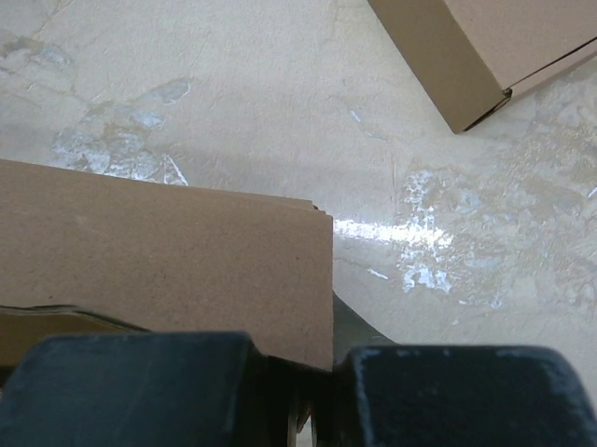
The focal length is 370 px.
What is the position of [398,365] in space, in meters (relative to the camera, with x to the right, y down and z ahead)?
(0.008, 0.012, 0.032)

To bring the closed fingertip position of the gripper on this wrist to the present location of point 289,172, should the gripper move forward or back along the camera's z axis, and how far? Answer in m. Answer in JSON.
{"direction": "forward", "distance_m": 0.075}

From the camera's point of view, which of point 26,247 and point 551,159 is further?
point 551,159

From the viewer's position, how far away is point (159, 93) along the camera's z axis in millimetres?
227

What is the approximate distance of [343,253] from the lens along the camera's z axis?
0.221 meters

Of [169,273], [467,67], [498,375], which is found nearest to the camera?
[498,375]

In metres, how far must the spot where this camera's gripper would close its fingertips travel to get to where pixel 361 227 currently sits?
0.083

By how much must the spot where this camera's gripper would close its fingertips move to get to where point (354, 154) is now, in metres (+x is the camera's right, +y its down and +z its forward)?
(0.032, -0.064, 0.078)

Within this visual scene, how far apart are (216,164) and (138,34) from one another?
9.9 cm

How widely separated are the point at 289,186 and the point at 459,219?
0.106 m

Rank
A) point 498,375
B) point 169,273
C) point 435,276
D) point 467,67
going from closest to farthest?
point 498,375
point 169,273
point 467,67
point 435,276

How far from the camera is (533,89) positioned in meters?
0.198

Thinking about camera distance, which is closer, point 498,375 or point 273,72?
point 498,375

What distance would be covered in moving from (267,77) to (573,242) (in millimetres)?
217

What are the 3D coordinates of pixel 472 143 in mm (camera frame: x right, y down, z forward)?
(105, -54, 230)

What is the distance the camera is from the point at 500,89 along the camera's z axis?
0.182m

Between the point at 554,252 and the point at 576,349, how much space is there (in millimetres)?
59

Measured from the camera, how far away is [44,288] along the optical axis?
0.227 feet

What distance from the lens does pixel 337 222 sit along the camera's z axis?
0.223 metres

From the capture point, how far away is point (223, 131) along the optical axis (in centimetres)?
22.6

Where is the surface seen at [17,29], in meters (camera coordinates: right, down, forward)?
(-0.182, -0.126, 0.229)

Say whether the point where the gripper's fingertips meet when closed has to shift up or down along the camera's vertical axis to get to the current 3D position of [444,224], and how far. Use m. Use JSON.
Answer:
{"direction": "up", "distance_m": 0.021}

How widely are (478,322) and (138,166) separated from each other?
0.227m

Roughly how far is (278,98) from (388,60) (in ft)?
0.246

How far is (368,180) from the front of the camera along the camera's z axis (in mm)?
226

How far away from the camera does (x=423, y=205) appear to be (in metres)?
0.225
